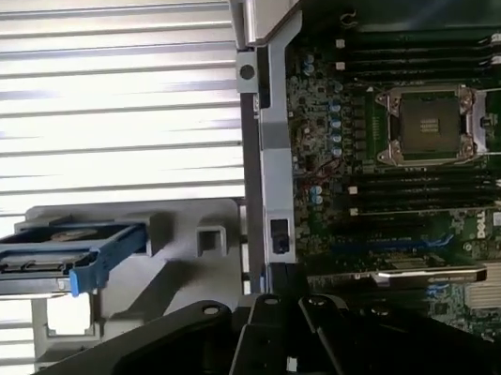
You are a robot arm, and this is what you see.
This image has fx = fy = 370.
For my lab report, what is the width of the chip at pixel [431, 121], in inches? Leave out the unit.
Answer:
2.2
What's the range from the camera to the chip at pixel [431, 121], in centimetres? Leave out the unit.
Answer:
35.4
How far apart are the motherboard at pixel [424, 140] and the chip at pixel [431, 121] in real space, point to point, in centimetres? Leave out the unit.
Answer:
1.9
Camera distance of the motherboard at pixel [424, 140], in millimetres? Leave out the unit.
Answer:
355
